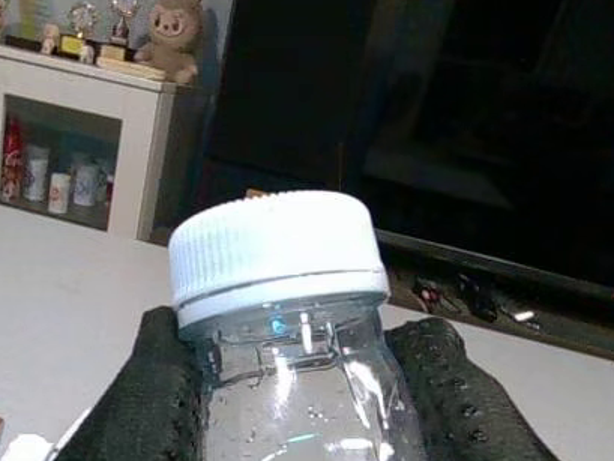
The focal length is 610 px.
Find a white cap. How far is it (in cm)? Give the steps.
Location: (296, 245)
Opposite edges: (171, 269), (374, 238)
Size in pixels = √((374 - 171)² + (269 - 238)²) = 205 px
Real size ≈ 3.0 cm
Distance = focal length × real size / size in pixels = 610 × 3.0 / 205 = 8.9 cm
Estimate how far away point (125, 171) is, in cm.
105.7
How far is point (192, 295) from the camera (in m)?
0.085
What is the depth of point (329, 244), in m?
0.083
